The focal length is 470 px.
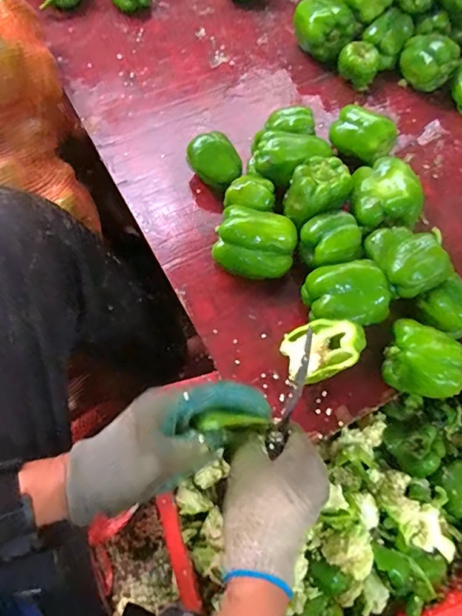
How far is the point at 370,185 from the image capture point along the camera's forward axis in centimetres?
56.4

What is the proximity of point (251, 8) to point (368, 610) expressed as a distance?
891mm

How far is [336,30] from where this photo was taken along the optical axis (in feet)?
2.299

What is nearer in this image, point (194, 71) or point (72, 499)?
point (72, 499)

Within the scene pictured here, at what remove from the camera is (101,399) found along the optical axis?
1.666 ft

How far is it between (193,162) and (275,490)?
414 mm

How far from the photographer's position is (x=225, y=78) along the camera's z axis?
0.721 m

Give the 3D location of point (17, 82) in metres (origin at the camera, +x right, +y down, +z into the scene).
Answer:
(-0.281, -0.297, 0.613)

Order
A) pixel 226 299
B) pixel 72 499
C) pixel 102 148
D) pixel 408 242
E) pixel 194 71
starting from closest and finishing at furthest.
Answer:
pixel 72 499 < pixel 408 242 < pixel 226 299 < pixel 102 148 < pixel 194 71

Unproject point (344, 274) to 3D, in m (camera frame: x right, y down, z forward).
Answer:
(0.124, -0.036, 0.506)

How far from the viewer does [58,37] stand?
2.407ft

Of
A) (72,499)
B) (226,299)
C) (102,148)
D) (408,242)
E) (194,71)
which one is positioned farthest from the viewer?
(194,71)

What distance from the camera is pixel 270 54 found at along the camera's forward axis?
2.440 ft

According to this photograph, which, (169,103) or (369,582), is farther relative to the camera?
(169,103)

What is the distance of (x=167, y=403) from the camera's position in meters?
0.391

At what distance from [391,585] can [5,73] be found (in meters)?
0.764

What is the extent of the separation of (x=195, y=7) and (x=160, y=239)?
0.466 meters

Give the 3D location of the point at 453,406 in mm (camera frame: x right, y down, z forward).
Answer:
(303, 134, 635)

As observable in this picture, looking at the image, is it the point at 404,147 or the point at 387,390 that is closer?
the point at 387,390

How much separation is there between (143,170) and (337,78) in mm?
352

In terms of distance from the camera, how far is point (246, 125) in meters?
0.689

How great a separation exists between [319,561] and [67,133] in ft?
2.219

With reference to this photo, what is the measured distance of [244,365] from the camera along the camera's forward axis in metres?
0.526
